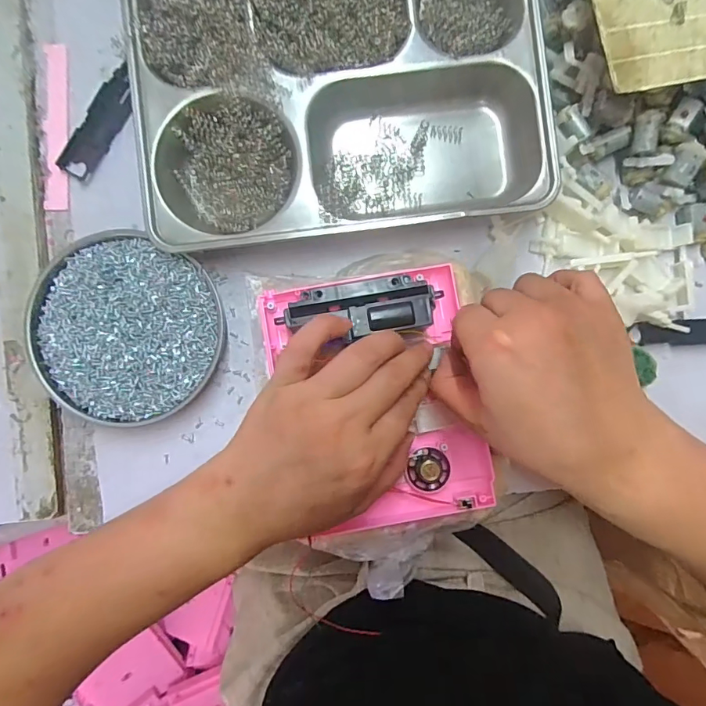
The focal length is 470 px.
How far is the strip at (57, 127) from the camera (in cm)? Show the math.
Edge pixels: (56, 43), (55, 211)
Actual span ≈ 12.5 cm
Span in pixels = √((56 - 55)² + (211 - 43)²) = 168 px
Depth = focal length · actual span / span in pixels = 470 · 12.5 / 168 = 35.0 cm
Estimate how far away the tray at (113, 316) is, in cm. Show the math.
Edge pixels: (26, 327), (226, 327)
Actual span ≈ 14.2 cm
Span in pixels = 226 - 26 = 200 px
Depth = focal length · actual span / span in pixels = 470 · 14.2 / 200 = 33.4 cm
